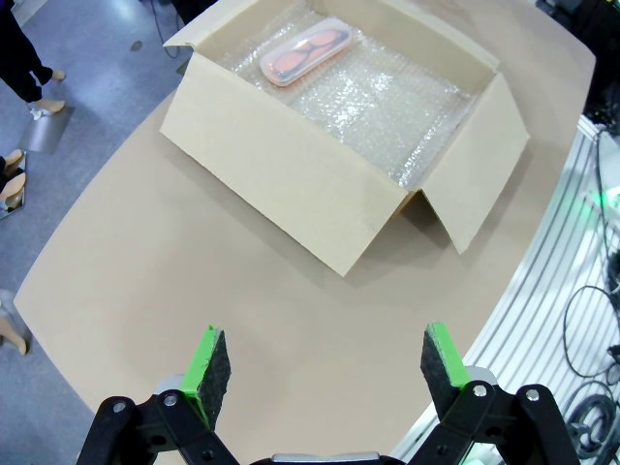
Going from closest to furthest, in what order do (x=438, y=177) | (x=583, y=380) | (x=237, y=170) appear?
(x=438, y=177)
(x=237, y=170)
(x=583, y=380)

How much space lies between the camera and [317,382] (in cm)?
42.1

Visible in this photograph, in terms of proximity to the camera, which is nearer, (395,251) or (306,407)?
(306,407)

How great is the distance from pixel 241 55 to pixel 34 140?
167.0 cm

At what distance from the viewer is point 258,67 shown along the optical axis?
497 mm

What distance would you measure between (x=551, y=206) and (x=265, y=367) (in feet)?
2.126

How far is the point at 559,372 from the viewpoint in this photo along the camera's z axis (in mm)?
549

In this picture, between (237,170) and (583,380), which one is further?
(583,380)

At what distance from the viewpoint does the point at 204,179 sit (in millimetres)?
482

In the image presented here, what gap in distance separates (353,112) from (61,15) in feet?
8.490

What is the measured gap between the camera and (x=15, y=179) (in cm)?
133.4

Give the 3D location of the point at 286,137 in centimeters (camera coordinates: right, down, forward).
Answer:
(-2.7, -11.9, 40.2)

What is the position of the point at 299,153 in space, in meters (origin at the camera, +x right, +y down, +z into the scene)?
(-0.011, -0.098, 0.401)

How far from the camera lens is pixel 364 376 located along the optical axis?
42.3cm

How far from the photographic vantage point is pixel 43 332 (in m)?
0.425

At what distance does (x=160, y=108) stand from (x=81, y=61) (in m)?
1.691

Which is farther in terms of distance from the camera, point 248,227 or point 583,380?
point 583,380

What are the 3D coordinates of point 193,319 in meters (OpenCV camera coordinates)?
(-0.153, 0.107, 0.437)

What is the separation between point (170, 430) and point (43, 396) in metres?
1.740

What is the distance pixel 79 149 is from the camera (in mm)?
1409

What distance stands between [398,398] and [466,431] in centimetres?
38.4

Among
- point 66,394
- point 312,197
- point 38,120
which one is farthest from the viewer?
point 38,120

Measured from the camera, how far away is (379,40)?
517 millimetres
